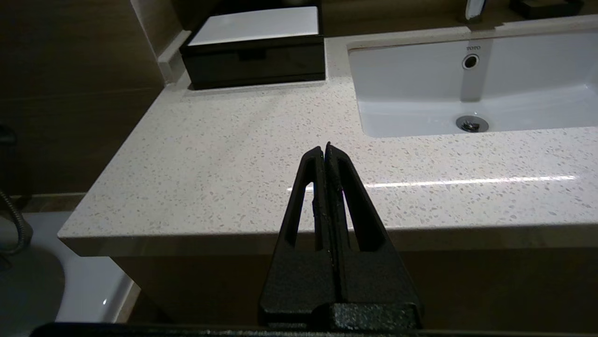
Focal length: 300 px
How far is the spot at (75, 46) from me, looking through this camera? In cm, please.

47.7 cm

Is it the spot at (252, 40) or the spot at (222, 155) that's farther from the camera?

the spot at (252, 40)

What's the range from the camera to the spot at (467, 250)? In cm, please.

29.6 cm

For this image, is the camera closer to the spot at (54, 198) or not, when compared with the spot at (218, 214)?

no

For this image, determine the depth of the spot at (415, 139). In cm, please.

34.9 cm

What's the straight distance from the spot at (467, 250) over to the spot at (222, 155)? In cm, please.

28.5 cm

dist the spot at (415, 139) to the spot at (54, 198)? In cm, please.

83.6 cm

